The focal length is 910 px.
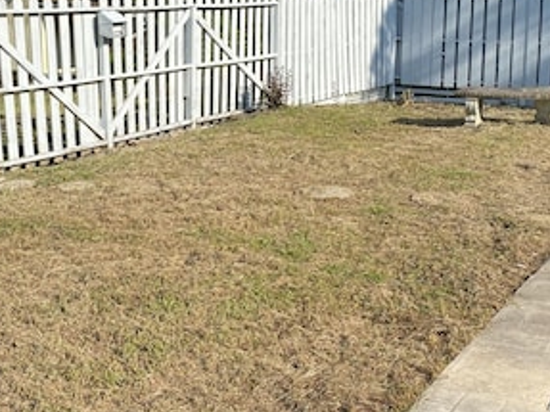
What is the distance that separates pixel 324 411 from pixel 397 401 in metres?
0.33

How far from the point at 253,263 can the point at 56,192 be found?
110 inches

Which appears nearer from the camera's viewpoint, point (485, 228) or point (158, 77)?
point (485, 228)

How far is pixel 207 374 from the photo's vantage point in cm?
424

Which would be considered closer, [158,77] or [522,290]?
[522,290]

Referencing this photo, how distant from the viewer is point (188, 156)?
972 cm

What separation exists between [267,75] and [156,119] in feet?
9.02

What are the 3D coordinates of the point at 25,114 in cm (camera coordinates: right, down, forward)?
(-252, -92, 896)

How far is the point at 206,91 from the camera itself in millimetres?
11874

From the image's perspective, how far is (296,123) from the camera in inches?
474

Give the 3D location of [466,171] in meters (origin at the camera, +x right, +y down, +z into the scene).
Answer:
(1.81, -0.35, 9.02)

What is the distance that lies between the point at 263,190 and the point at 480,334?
11.5 feet

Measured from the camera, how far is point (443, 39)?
1609cm

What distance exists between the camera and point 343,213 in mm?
7255

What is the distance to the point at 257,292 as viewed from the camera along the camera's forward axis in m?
5.39

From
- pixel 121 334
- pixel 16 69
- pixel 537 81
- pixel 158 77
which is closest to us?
pixel 121 334

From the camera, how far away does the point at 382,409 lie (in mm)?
3985

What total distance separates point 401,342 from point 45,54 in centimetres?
604

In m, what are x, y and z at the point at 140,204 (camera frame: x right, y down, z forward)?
(-1.12, -0.01, 7.55)

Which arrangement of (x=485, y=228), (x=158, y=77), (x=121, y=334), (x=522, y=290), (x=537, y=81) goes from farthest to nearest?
1. (x=537, y=81)
2. (x=158, y=77)
3. (x=485, y=228)
4. (x=522, y=290)
5. (x=121, y=334)

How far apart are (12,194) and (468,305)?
14.2ft

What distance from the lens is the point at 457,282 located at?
565 cm

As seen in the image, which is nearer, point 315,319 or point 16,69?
point 315,319
